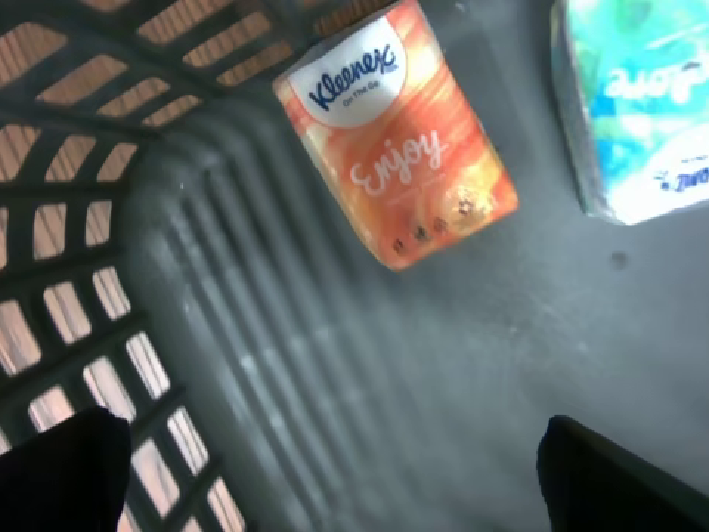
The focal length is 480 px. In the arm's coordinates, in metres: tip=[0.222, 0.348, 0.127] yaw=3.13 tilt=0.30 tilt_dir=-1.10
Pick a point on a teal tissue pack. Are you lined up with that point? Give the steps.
Teal tissue pack: pixel (668, 87)
Spot straight below the gripper: (365, 300)
Gap right in the image ≈ 0.089 m
Gap up in the image ≈ 0.076 m
Image right, in the arm's axes = (cos(yaw), sin(yaw)) = (cos(3.13), sin(3.13)) = (-1.000, 0.012)
Image up, in the arm's axes = (-sin(yaw), cos(yaw)) = (-0.012, -1.000)
Move = gap right * image right + gap up * image up = 0.089 * (-1.000, 0.012) + 0.076 * (-0.012, -1.000) = (-0.090, -0.075) m
New position = tip + move = (0.222, 0.348) + (-0.090, -0.075) = (0.132, 0.273) m
Distance to move = sqrt((-0.090)^2 + (-0.075)^2) = 0.117 m
Lined up (within 0.02 m)? 0.117 >= 0.02, so no
